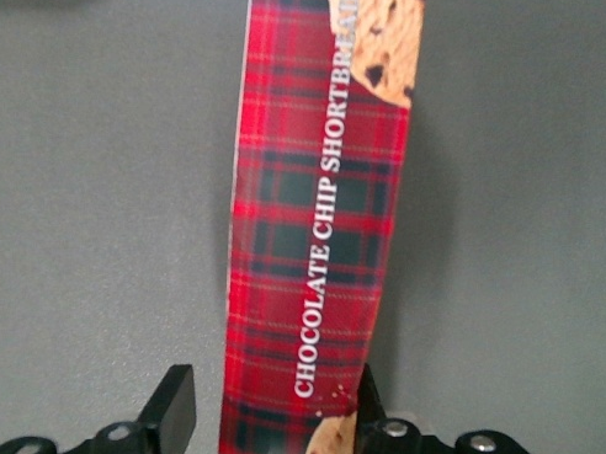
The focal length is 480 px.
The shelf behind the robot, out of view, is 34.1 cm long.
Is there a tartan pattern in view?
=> Yes, there is a red and dark tartan pattern on the packaging.
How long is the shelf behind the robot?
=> 34.1 cm
At what distance from the camera does the carton located at <271, 400> appear?
=> 11.4 centimetres
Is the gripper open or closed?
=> The gripper is open, with its jaws apart.
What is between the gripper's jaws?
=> The shortbread package
What distance is point <354, 26> from the camera at?
=> 10.7 centimetres
Give me the depth of point <95, 416>.
=> 20.1 centimetres
